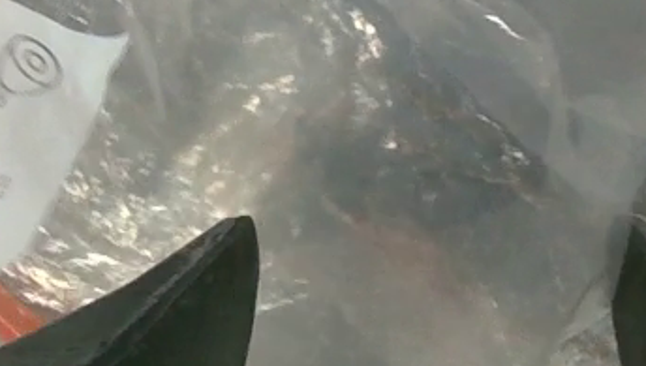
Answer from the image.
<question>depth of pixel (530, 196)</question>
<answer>The camera sees pixel (530, 196) at a depth of 19.0 centimetres.</answer>
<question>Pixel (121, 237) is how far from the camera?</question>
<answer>Pixel (121, 237) lies at roughly 20.0 centimetres from the camera.</answer>
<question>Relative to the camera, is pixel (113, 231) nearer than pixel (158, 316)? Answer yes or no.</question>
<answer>no</answer>
